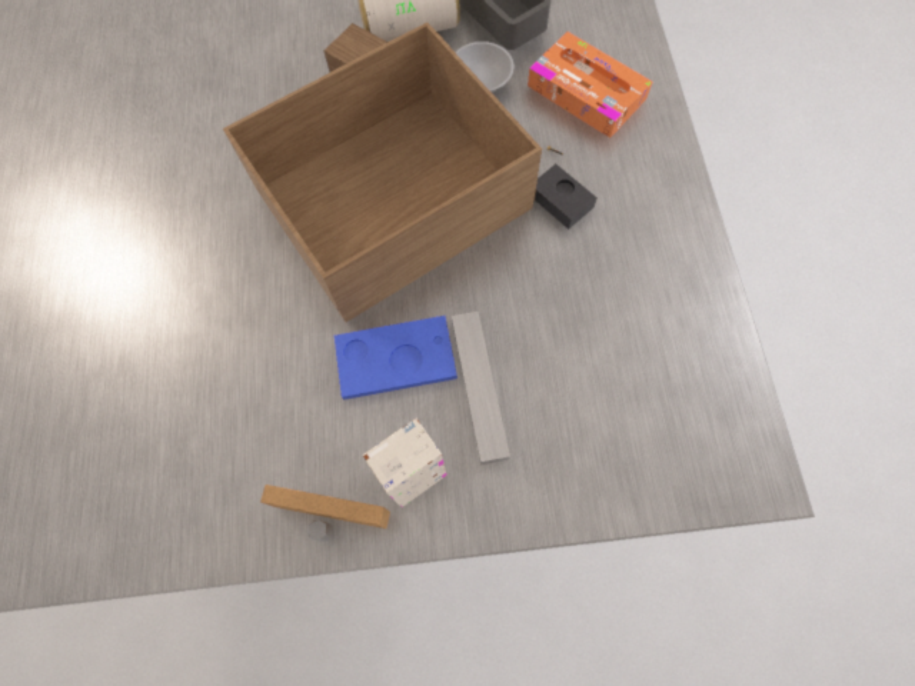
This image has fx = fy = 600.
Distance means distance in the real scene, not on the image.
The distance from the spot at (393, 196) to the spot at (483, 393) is 0.266 m.
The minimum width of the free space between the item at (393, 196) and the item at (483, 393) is 0.066 m.
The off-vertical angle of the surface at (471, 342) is 90°.
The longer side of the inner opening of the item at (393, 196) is 0.246 m.
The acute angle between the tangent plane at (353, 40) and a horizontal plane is 0°.
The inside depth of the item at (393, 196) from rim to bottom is 0.102 m.
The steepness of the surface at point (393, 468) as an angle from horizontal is 0°.
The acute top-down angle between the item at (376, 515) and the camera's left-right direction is 10°.
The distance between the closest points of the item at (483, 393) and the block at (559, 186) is 0.152 m.
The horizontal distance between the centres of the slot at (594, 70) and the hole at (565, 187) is 0.169 m.
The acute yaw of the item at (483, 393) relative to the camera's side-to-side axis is 79°.
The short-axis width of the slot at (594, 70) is 0.020 m.
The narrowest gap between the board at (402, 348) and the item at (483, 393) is 0.006 m.
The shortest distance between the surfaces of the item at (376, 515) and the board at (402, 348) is 0.101 m.
